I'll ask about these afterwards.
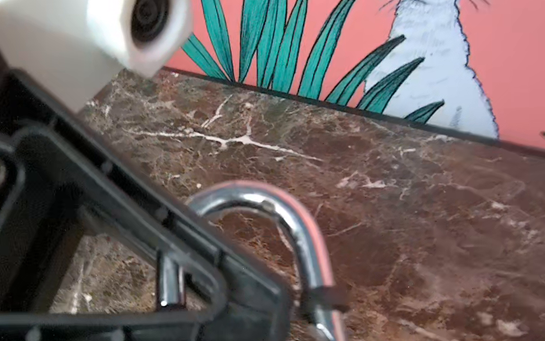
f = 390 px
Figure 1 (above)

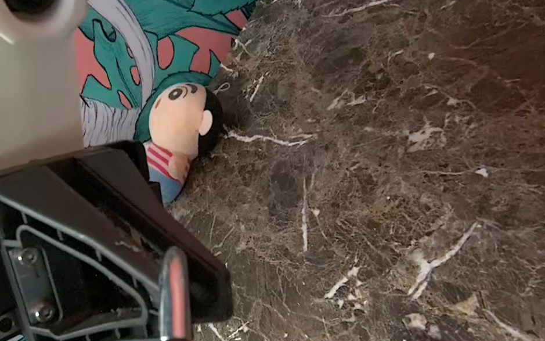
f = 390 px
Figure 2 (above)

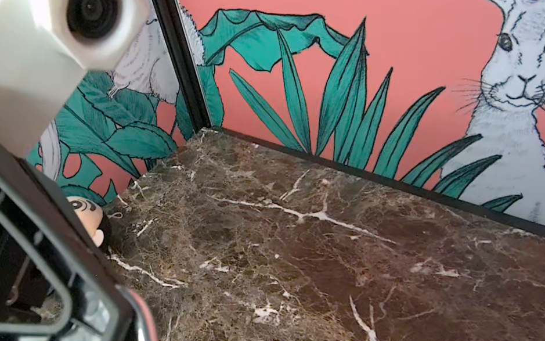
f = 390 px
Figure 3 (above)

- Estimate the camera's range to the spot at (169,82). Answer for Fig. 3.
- The z-distance from the camera to the spot at (169,82) is 31.8 inches.
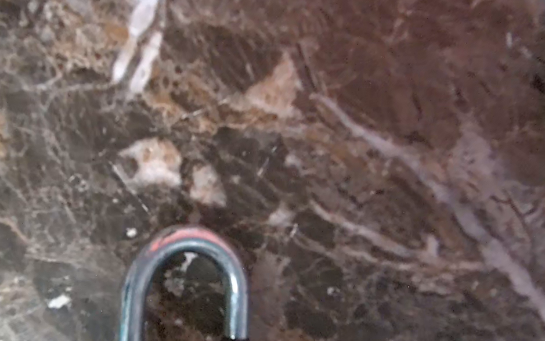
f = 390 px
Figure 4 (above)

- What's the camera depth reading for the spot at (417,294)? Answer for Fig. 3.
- The depth of the spot at (417,294) is 17.5 inches.
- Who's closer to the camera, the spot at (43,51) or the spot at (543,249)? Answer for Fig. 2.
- Weighing the spot at (43,51) against the spot at (543,249) for camera distance, the nearer is the spot at (43,51).
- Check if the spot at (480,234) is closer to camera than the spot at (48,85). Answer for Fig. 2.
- nope
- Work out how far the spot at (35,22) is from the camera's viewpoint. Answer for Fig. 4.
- In camera coordinates, the spot at (35,22) has a depth of 3.7 inches.
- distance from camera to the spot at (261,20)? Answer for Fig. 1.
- The photo places the spot at (261,20) at a depth of 22.0 inches.
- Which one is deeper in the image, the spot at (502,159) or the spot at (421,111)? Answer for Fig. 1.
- Of the spot at (421,111) and the spot at (502,159), the one with the larger depth is the spot at (421,111).
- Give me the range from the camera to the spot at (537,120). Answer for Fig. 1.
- Looking through the camera, the spot at (537,120) is about 18.0 inches away.
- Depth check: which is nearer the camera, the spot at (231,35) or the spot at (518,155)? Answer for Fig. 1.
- When the spot at (231,35) and the spot at (518,155) are compared by distance to the camera, the closer is the spot at (518,155).
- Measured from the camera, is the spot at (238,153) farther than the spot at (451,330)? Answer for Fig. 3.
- yep
